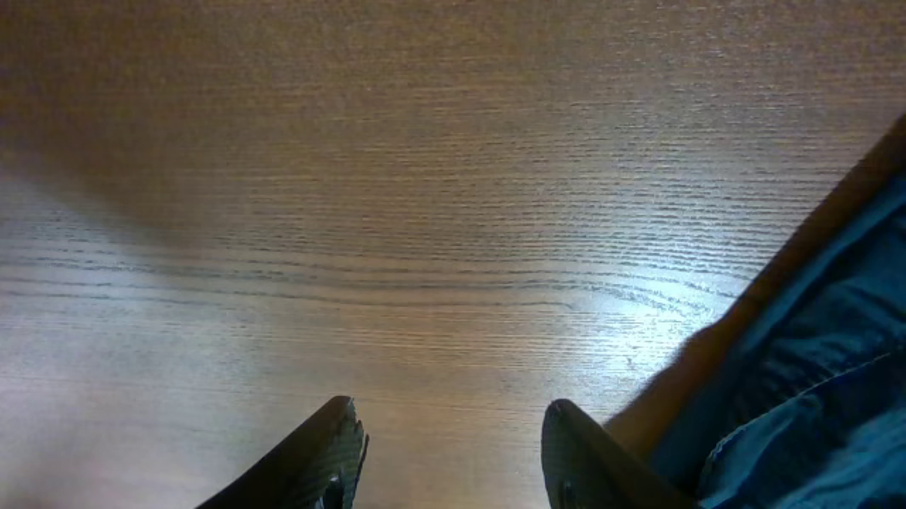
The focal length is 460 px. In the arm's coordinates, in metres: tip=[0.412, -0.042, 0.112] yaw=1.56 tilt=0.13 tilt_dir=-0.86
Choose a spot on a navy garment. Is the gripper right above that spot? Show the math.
Navy garment: pixel (790, 426)
Spot straight below the gripper: (477, 198)
Offset right in the picture ≈ 0.146 m
Offset up in the picture ≈ -0.090 m
Picture right, in the arm's axes = (cos(yaw), sin(yaw)) = (cos(1.56), sin(1.56)) = (0.011, 1.000)
Picture up, in the arm's axes = (-sin(yaw), cos(yaw)) = (-1.000, 0.011)
Move = offset right * picture right + offset up * picture up = 0.146 * (0.011, 1.000) + (-0.090) * (-1.000, 0.011) = (0.092, 0.145) m
New position = tip + move = (0.412, -0.042) + (0.092, 0.145) = (0.504, 0.103) m
Length of the move = sqrt(0.092^2 + 0.145^2) = 0.172 m
Lined up (within 0.02 m)? 0.172 >= 0.02, so no
